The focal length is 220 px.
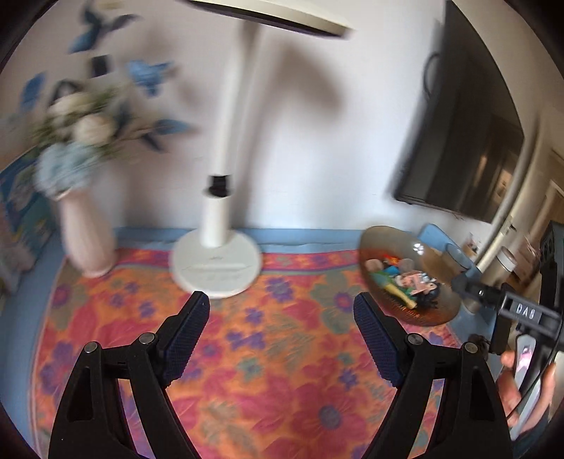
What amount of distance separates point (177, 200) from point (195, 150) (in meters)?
0.108

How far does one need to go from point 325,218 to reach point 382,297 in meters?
0.270

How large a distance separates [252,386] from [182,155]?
378 millimetres

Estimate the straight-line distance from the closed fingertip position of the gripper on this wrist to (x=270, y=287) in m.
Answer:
0.228

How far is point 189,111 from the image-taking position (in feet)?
0.983

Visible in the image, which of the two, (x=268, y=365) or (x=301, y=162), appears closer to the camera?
(x=268, y=365)

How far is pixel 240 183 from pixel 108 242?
271 mm

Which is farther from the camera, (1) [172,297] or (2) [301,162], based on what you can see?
(2) [301,162]

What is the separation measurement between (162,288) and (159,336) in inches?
10.37

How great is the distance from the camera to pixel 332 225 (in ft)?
1.815

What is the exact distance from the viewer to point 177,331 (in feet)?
0.245

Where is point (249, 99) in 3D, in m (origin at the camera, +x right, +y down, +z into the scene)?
(-0.051, -0.234, 0.317)

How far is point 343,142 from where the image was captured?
41.5cm

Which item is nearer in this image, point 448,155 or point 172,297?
point 172,297

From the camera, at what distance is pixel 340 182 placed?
47.7 centimetres

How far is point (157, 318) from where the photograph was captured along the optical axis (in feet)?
0.824

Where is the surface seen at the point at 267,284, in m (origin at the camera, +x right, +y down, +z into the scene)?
(-0.021, 0.081, 0.356)

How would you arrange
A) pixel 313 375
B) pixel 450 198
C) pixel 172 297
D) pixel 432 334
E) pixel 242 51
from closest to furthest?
1. pixel 242 51
2. pixel 313 375
3. pixel 172 297
4. pixel 432 334
5. pixel 450 198

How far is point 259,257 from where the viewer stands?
0.382 meters

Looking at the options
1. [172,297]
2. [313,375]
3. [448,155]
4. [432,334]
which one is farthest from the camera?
[448,155]

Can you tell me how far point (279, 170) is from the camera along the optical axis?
0.421m

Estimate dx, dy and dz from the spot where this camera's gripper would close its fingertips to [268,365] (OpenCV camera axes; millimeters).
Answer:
(-14, 132, 112)

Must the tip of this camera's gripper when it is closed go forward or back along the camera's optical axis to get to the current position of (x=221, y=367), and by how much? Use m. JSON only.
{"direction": "forward", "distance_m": 0.095}

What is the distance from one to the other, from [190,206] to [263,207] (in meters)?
0.155

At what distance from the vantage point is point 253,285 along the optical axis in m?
0.348

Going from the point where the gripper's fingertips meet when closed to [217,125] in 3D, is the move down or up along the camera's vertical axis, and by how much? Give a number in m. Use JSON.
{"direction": "up", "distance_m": 0.185}

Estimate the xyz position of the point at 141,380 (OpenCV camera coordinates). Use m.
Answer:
(-0.043, 0.045, 0.046)
